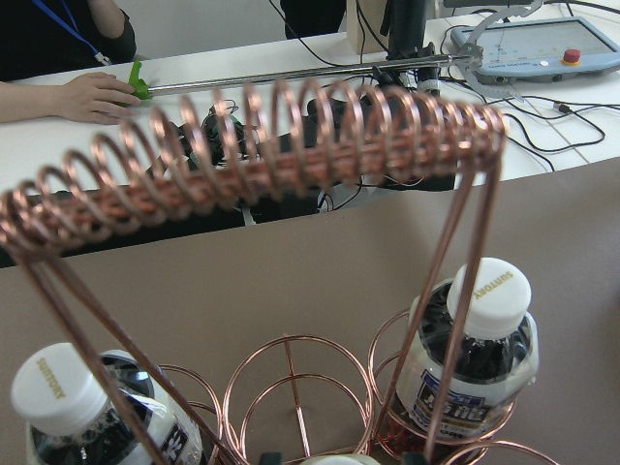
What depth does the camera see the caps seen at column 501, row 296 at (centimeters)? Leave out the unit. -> 17.9
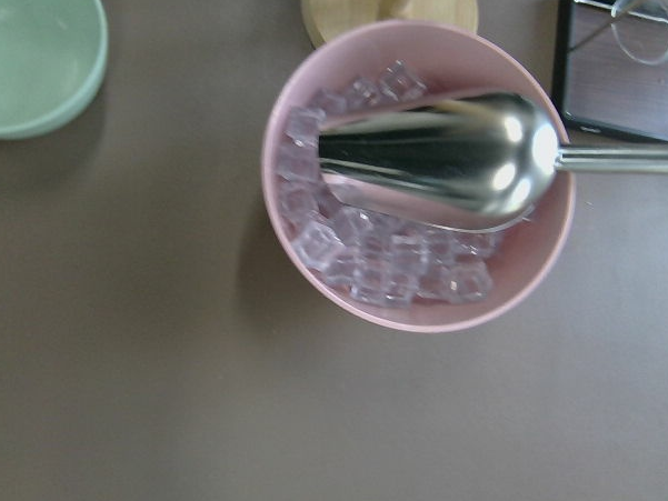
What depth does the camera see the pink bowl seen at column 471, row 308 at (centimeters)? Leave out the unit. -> 33.9
